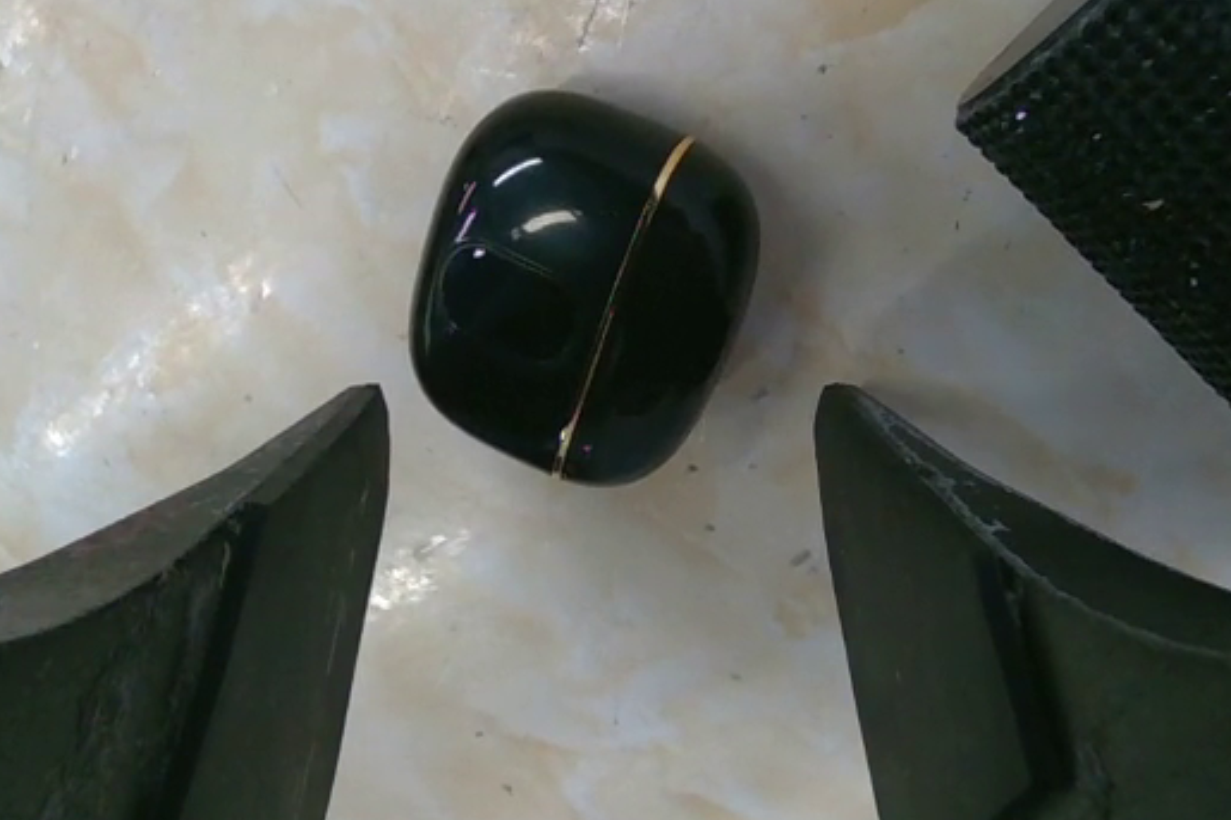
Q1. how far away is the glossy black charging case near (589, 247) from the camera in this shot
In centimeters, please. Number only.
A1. 13.2

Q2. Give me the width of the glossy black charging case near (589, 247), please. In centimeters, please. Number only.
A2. 4.3

